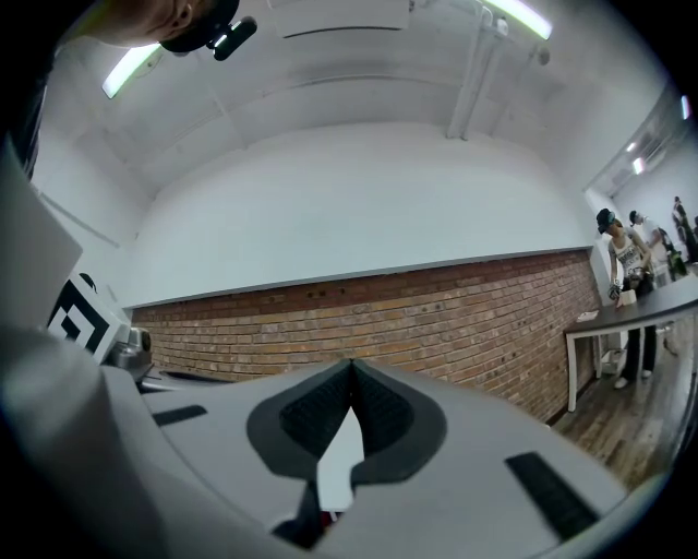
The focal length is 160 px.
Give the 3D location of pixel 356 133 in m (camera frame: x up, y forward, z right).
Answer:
(1.427, 1.311, 0.043)

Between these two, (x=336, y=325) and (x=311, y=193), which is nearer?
(x=336, y=325)

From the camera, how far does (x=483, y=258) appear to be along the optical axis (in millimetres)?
843

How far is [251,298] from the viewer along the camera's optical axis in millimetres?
986

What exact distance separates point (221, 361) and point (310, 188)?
1342 mm

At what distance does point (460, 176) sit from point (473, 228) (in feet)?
1.772

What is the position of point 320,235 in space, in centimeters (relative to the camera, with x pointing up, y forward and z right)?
(25.4, 93.2, -18.4)

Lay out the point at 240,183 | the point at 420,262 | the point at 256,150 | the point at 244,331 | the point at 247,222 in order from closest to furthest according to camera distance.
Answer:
the point at 420,262 < the point at 244,331 < the point at 247,222 < the point at 240,183 < the point at 256,150

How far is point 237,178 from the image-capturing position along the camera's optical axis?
1228mm

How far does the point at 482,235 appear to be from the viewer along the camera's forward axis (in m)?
0.870

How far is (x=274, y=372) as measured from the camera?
2.716ft

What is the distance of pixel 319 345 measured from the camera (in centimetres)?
86.8

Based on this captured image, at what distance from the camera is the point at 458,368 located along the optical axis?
0.767 m

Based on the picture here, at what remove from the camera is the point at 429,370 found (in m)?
0.781

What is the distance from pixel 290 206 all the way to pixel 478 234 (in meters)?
1.240

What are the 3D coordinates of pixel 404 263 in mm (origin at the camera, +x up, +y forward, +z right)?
(80, 840, 275)

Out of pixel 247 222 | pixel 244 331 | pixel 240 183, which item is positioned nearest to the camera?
pixel 244 331

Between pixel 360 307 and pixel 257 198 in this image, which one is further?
pixel 257 198

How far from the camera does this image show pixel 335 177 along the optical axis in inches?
43.04

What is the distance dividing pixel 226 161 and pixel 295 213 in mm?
1483

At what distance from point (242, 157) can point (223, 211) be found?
0.810 metres

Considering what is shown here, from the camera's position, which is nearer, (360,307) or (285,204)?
(360,307)

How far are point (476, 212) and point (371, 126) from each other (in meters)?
1.391
